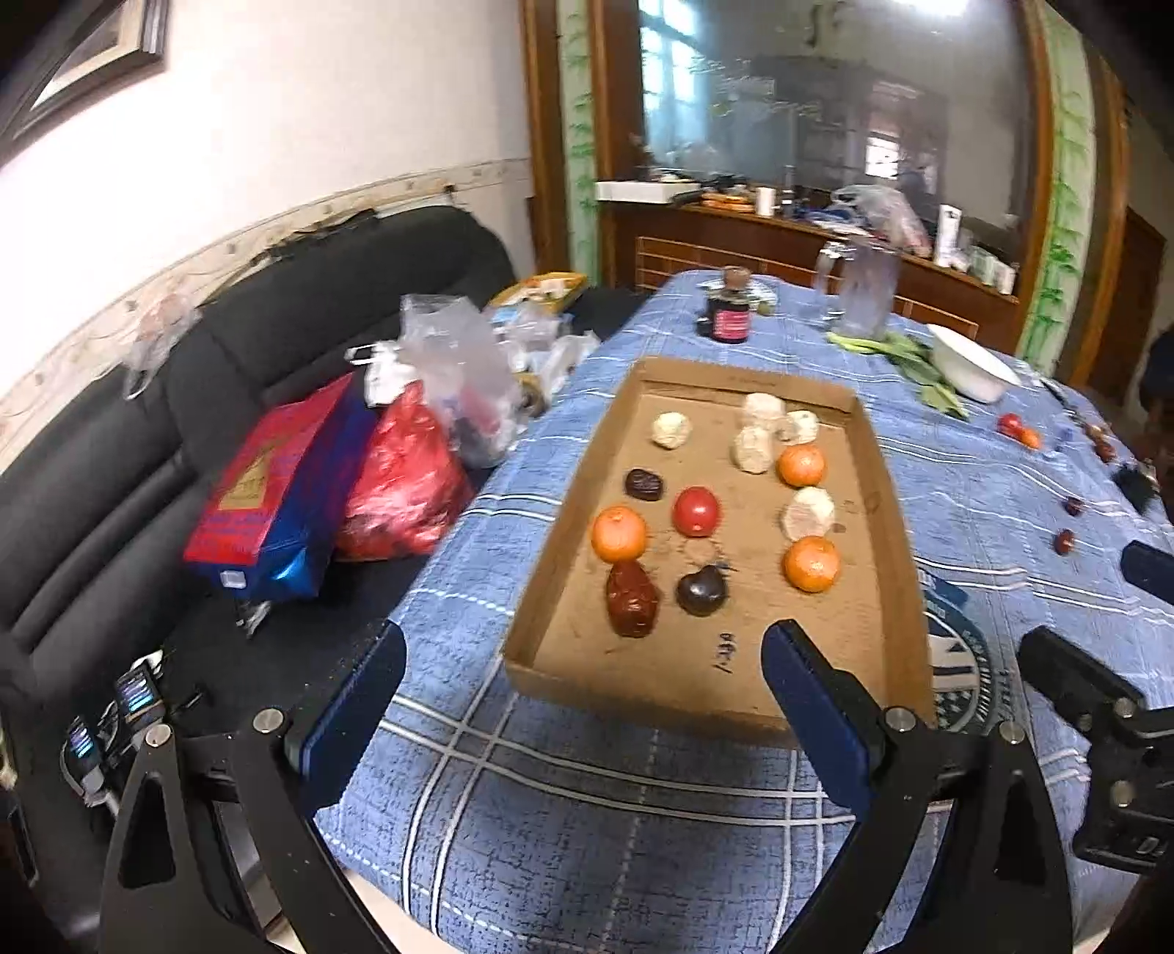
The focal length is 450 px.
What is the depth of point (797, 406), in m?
0.367
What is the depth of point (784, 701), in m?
0.091
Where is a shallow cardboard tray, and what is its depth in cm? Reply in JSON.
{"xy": [892, 514], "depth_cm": 24.6}
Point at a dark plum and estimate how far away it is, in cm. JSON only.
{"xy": [701, 591], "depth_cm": 22.3}
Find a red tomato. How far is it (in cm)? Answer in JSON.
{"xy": [695, 510], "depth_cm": 26.0}
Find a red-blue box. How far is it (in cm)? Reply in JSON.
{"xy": [272, 499], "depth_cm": 49.3}
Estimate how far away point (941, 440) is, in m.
0.351
